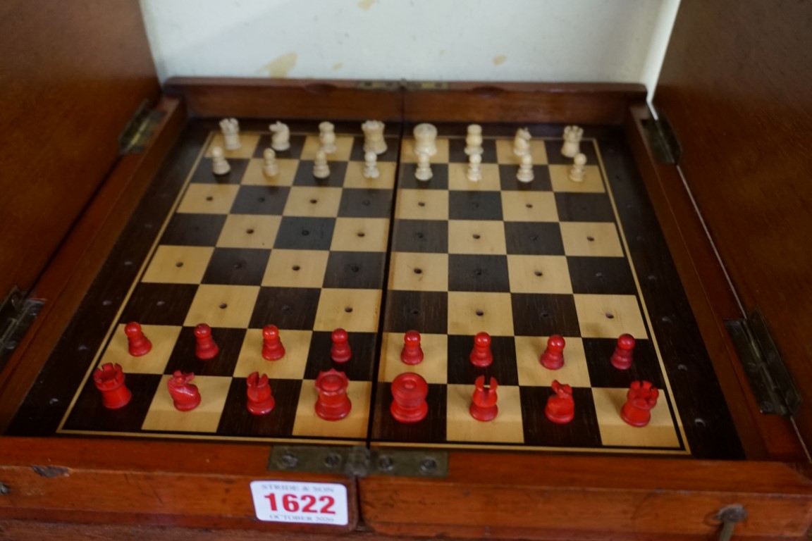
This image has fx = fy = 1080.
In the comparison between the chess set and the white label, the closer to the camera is the white label.
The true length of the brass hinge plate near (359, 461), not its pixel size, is 5.9 cm.
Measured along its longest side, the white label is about 3.1 cm.
